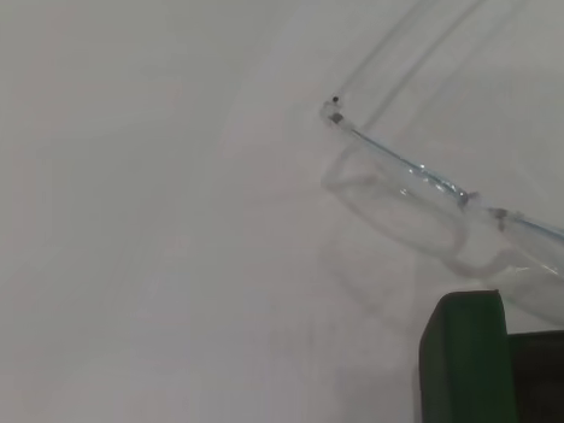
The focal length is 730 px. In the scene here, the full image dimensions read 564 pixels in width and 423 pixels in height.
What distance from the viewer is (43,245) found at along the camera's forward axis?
0.380m

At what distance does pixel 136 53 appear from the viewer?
15.87 inches

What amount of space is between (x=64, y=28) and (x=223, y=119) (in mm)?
135

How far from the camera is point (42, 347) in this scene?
0.355 meters

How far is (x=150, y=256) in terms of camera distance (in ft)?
1.147

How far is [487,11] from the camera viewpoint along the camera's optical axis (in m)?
0.323

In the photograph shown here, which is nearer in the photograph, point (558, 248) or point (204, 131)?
point (558, 248)

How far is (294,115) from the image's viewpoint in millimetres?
345

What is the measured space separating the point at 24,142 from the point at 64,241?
2.86 inches

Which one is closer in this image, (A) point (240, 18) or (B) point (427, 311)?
(B) point (427, 311)

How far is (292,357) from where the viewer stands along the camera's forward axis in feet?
0.985

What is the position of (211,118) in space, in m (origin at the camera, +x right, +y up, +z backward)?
(-0.035, 0.046, -0.365)

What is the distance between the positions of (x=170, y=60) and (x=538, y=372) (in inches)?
9.66

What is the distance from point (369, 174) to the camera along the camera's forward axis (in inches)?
12.48

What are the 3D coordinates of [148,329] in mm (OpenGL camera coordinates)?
(-60, -53, -334)

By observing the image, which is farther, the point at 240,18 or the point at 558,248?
the point at 240,18

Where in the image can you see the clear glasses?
(479, 211)

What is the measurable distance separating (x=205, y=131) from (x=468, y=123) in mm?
129
